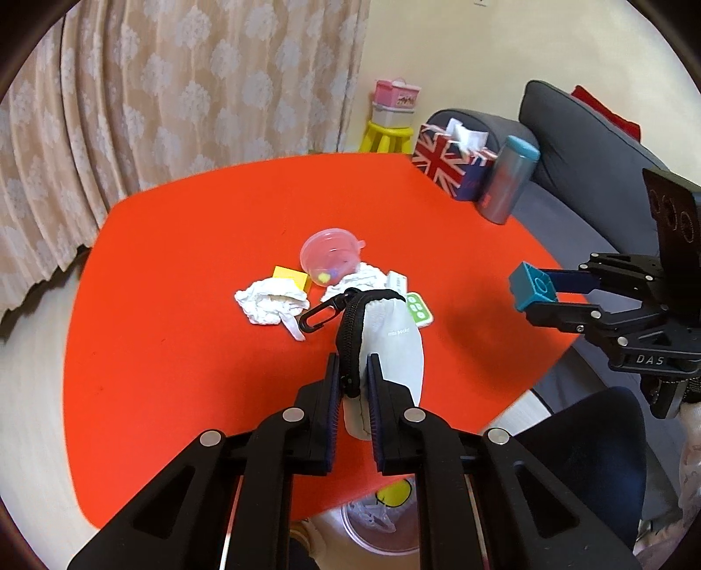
- Does the surface at (255, 336) appear deeper in the image than the surface at (249, 426)?
= yes
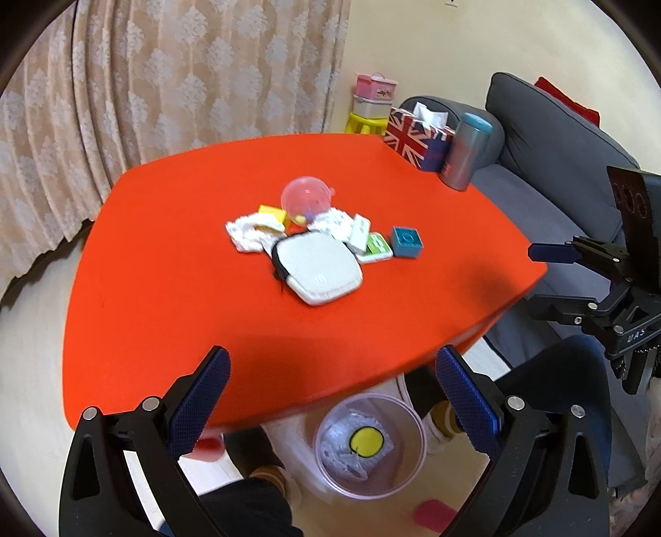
- Does the surface at (355, 478) appear deeper in the image than the surface at (341, 198)?
= yes
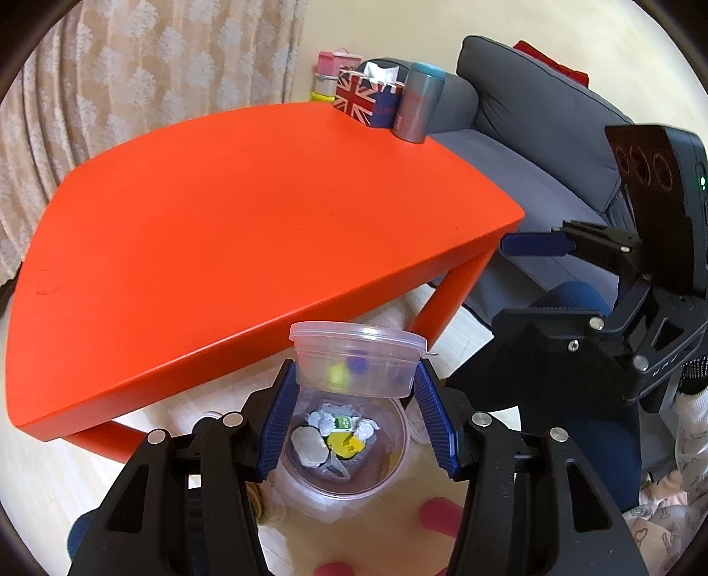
- Does the surface at (331, 205) appear deeper in the image than the surface at (311, 527)?
= no
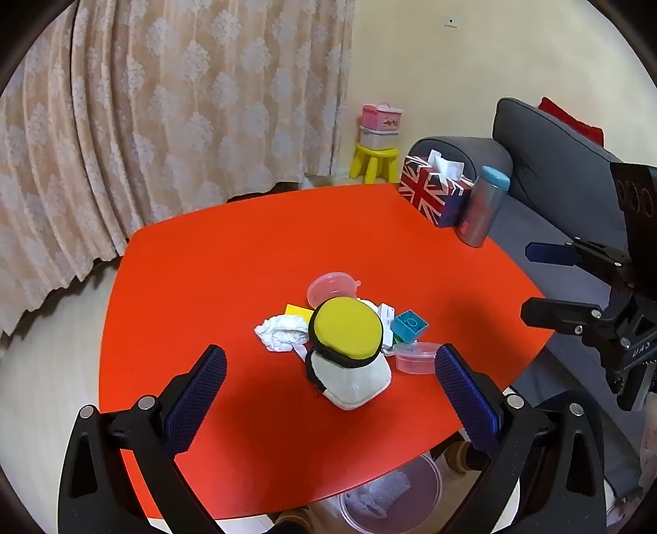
- Does the surface at (440, 199) appear deeper in the image than the surface at (458, 386)?
= yes
